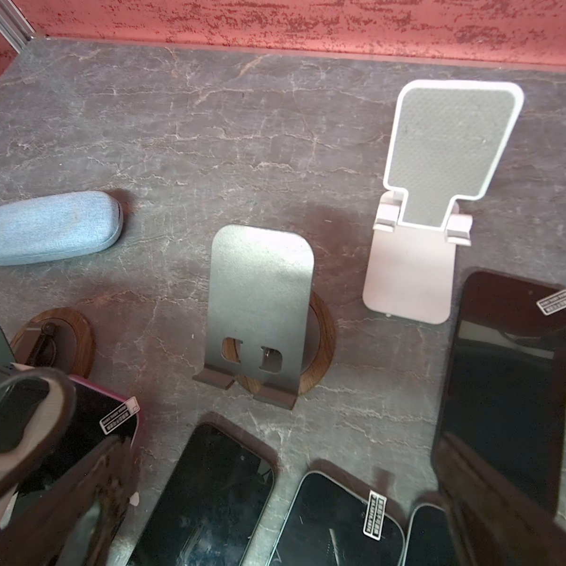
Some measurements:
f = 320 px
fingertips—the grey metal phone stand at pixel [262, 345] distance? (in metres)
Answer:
0.109 m
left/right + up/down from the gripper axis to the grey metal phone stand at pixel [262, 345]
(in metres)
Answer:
left 0.005 m, down 0.041 m
